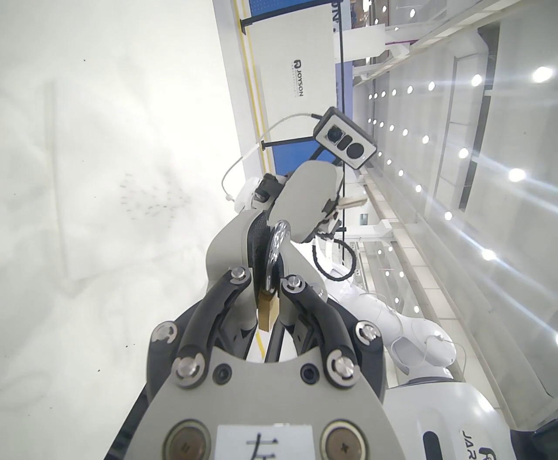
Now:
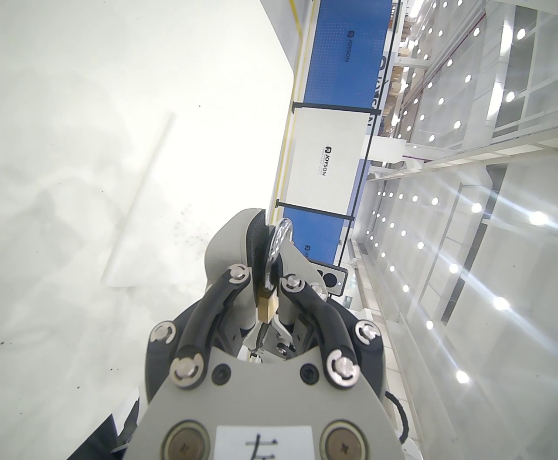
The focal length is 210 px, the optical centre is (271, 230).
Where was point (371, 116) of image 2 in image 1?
[334, 8]
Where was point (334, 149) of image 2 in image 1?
[303, 61]
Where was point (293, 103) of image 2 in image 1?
[240, 22]
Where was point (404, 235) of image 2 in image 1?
[406, 134]
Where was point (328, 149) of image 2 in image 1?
[297, 63]
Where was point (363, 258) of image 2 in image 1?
[369, 172]
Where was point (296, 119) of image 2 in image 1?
[251, 40]
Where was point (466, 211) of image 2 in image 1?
[466, 87]
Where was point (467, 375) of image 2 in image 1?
[493, 252]
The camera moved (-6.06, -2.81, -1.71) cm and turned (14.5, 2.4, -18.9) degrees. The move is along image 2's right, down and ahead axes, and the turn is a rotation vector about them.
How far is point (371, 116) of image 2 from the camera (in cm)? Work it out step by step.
Same point in image 1: (334, 8)
Lens distortion: too large to triangulate
Depth by eye ≈ 252.7 cm
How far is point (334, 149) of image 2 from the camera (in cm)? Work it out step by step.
Same point in image 1: (303, 61)
Lens distortion: too large to triangulate
Depth by eye ≈ 275.2 cm
